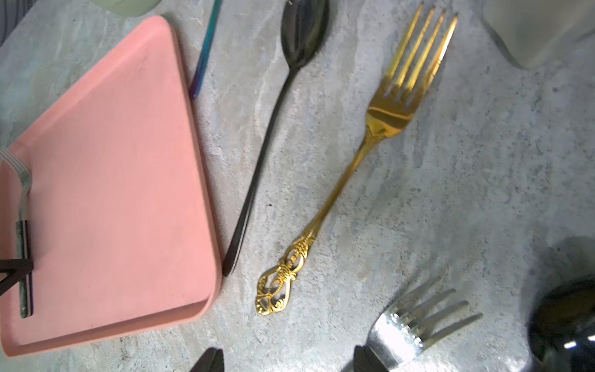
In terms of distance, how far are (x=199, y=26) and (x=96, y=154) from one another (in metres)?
0.168

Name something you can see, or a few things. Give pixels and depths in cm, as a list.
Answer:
- black spoon [270, 137]: 17.6 cm
- gold fork [346, 171]: 15.9 cm

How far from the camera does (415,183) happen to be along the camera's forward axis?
146 millimetres

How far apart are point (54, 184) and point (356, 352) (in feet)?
1.203

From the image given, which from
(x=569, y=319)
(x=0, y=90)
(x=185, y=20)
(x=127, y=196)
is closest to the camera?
(x=569, y=319)

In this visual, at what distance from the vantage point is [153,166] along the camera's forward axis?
0.217 m

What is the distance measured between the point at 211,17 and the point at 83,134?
0.191 meters

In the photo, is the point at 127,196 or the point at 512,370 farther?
the point at 127,196

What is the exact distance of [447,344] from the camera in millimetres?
148

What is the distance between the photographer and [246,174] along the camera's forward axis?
185mm

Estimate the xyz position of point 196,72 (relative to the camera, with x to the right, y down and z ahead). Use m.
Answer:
(-0.085, -0.088, 0.199)

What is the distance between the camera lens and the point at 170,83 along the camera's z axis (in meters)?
0.206

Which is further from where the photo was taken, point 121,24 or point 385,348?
point 121,24

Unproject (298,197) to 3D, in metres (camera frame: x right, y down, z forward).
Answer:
(0.000, 0.007, 0.172)

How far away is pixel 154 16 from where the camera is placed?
208mm

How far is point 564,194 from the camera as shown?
12.5cm

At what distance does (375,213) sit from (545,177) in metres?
0.079

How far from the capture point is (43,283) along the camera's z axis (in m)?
0.301
